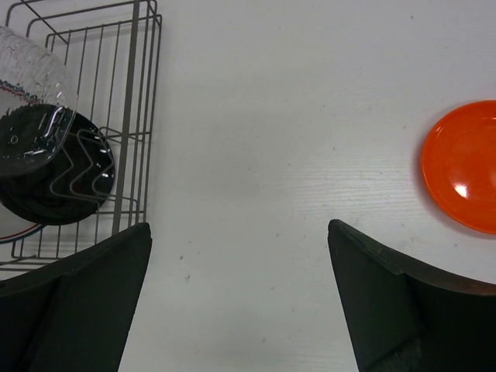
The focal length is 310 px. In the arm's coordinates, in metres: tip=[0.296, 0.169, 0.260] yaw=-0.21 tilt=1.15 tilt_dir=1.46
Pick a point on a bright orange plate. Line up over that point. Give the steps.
Bright orange plate: pixel (459, 153)
Going straight down, the gripper lands at: (289, 253)
Gap right in the picture ≈ 0.198 m
Gap up in the picture ≈ 0.107 m
Picture right, in the arm's axes = (cos(yaw), sin(yaw)) = (cos(-0.21), sin(-0.21)) = (0.978, -0.208)
Picture up, in the arm's axes = (-sin(yaw), cos(yaw)) = (0.208, 0.978)
Move = gap right · picture right + gap up · picture up = 0.198 · (0.978, -0.208) + 0.107 · (0.208, 0.978) = (0.216, 0.063) m
Goal = tip + move = (0.296, 0.169) + (0.216, 0.063) = (0.512, 0.232) m
Length of the move = √(0.216² + 0.063²) = 0.225 m
Already lined up (within 0.02 m)? 0.225 ≥ 0.02, so no
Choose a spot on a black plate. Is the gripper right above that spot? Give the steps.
Black plate: pixel (26, 194)
Going straight down, the gripper lands at: (289, 253)
Gap right in the picture ≈ -0.280 m
Gap up in the picture ≈ 0.065 m
Picture right, in the arm's axes = (cos(yaw), sin(yaw)) = (cos(-0.21), sin(-0.21)) = (0.978, -0.208)
Picture up, in the arm's axes = (-sin(yaw), cos(yaw)) = (0.208, 0.978)
Move = gap right · picture right + gap up · picture up = -0.280 · (0.978, -0.208) + 0.065 · (0.208, 0.978) = (-0.260, 0.122) m
Goal = tip + move = (0.296, 0.169) + (-0.260, 0.122) = (0.036, 0.291) m
Length of the move = √((-0.260)² + 0.122²) = 0.287 m
Lined up (within 0.02 m)? 0.287 ≥ 0.02, so no
